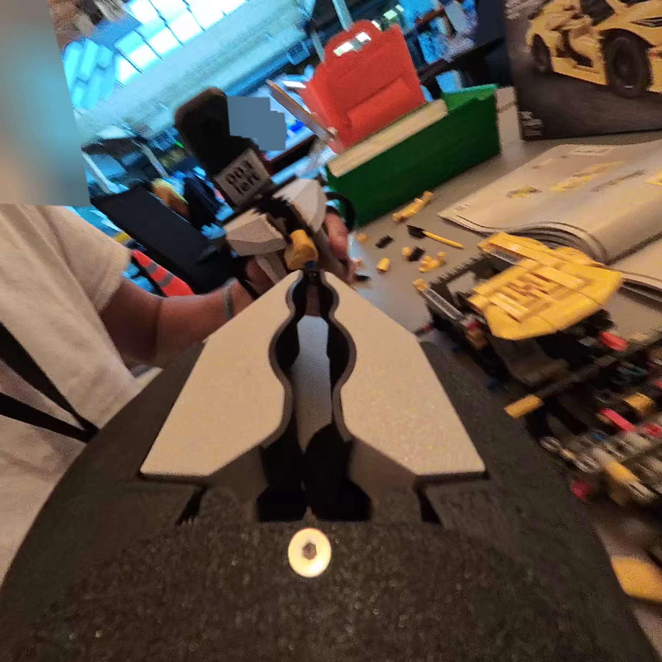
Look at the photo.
Camera distance of the point at (622, 396)?
About 181 mm.
Camera distance of the point at (212, 189)?
About 4388 mm.
Camera distance of the point at (108, 516)?
About 58 mm.
Camera distance of the point at (280, 392)?
About 81 mm.
Camera distance of the point at (104, 512)?
About 58 mm.
Camera distance of the point at (420, 64)?
About 4024 mm.
What's the range from the camera to the point at (460, 354)?
It's about 287 mm away.
So how far is the point at (108, 516) from the point at (460, 354)?
Estimated: 269 mm.
